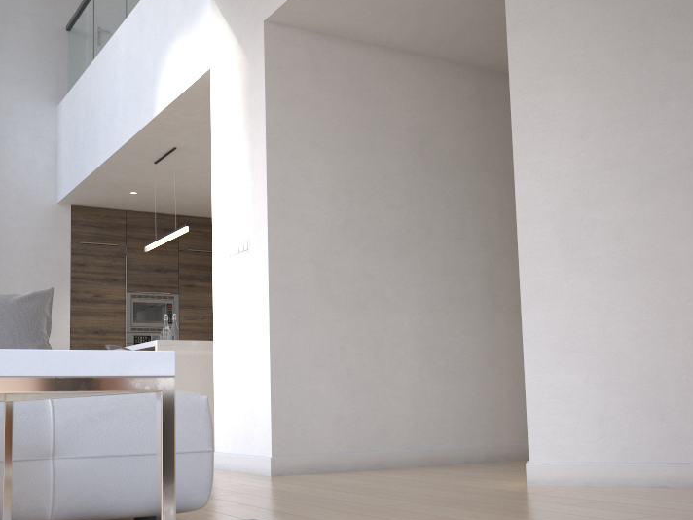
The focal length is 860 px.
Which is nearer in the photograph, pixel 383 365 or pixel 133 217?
pixel 383 365

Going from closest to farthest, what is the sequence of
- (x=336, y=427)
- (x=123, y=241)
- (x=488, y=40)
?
(x=336, y=427) → (x=488, y=40) → (x=123, y=241)

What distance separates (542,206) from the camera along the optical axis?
3914 millimetres

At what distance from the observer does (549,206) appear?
390 cm

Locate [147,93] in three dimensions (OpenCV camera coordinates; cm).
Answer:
(-151, -126, 654)

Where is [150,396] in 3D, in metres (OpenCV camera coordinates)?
(-0.60, 0.42, 2.61)

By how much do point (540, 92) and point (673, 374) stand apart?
136 cm

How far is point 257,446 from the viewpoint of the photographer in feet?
15.2

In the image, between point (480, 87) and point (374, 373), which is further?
point (480, 87)

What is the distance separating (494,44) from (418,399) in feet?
7.16

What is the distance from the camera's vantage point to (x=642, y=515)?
2.75 m

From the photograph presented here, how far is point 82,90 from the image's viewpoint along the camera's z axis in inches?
323

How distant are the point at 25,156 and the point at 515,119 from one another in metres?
6.29

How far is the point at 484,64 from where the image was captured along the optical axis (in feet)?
18.5

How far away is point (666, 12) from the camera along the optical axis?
392 centimetres

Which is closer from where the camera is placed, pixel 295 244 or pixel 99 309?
pixel 295 244

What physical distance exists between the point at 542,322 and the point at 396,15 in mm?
2024

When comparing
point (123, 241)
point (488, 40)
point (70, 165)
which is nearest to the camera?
point (488, 40)

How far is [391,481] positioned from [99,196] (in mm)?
5577

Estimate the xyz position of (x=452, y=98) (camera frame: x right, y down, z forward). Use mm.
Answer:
(659, -1008, 5534)

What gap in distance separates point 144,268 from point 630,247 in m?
6.45

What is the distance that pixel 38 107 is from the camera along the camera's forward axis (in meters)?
8.93

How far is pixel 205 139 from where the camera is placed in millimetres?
6944
